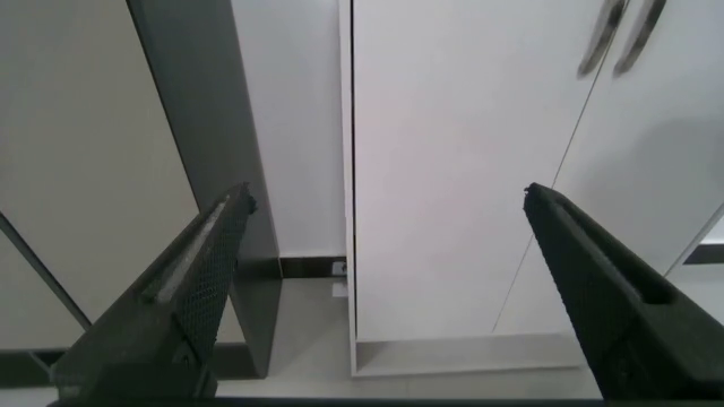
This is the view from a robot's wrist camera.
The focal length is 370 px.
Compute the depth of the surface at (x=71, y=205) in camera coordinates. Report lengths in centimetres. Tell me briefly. The surface at (x=71, y=205) appears at a camera distance of 40cm.
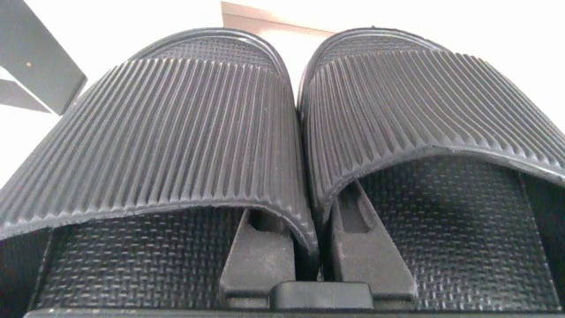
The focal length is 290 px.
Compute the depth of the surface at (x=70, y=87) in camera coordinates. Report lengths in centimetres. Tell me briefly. The surface at (x=70, y=87) appears at a camera distance of 37cm.
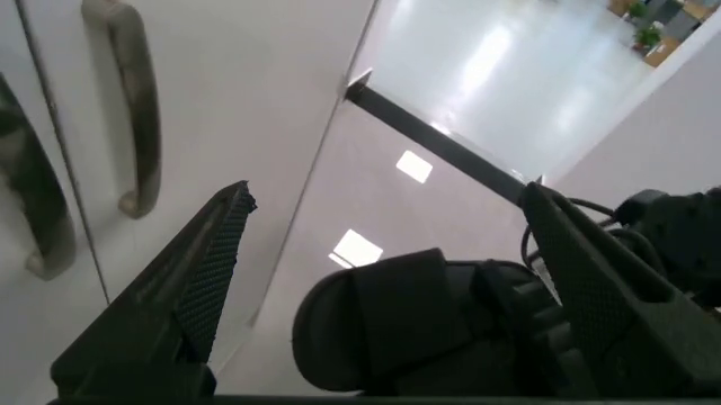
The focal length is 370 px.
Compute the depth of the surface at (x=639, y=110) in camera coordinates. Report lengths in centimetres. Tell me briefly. The surface at (x=639, y=110) appears at a camera distance of 92cm.
